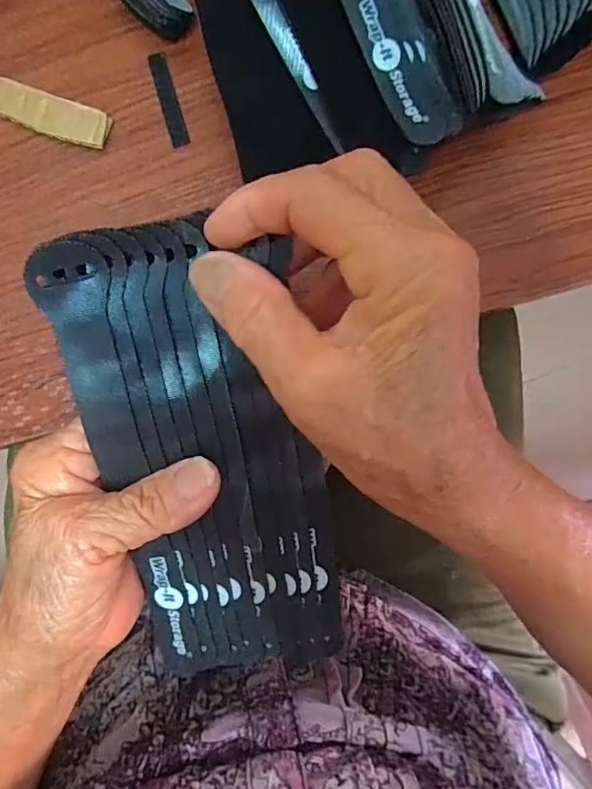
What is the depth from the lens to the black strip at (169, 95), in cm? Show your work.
Edge pixels: (154, 53), (182, 147)
Physical size parallel to the image plane ≈ 5.2 cm
Size in the image = √((182 − 154)² + (147 − 53)²) = 98 px
Focal length ≈ 530 px
Distance from the camera = focal length × physical size / size in the image = 530 × 5.2 / 98 = 28.1 cm
